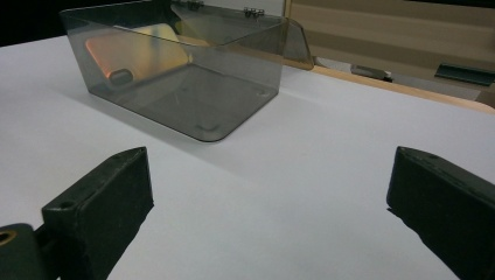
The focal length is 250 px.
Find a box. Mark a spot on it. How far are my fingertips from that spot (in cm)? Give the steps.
Where the fingertips would meet: at (266, 159), depth ≈ 11.2 cm
Box: at (181, 61), depth ≈ 21.5 cm
Forward = object depth - fingertip depth = 21.5 - 11.2 = 10.3 cm
Right of the fingertips ≈ -6.4 cm
Down from the fingertips ≈ -7.6 cm
Straight-line distance = √(forward² + right² + down²) = √(10.3² + (-6.4)² + (-7.6)²) = 14.3 cm
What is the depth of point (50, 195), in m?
0.197
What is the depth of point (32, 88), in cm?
34.3
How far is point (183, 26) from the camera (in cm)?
40.7
